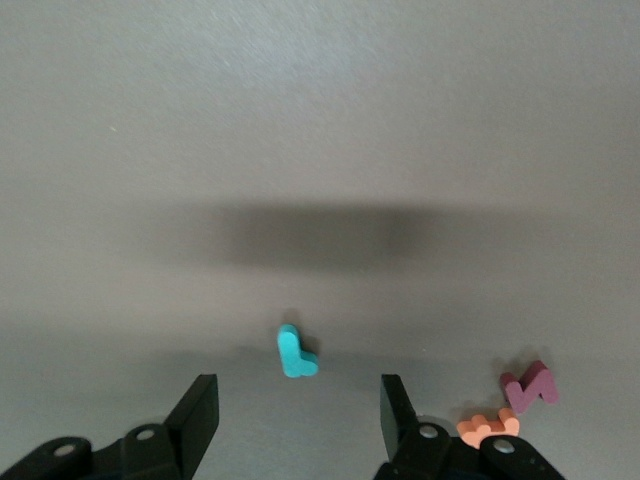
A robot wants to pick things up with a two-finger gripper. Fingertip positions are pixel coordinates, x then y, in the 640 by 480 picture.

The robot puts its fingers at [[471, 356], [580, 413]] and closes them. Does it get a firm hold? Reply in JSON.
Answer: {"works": true}

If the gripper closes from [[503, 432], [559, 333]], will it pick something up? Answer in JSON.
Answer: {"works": false, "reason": "blocked"}

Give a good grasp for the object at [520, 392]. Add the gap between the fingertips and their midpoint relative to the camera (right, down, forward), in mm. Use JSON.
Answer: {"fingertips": [[494, 369], [559, 401]], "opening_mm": 44, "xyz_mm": [109, 75, 204]}

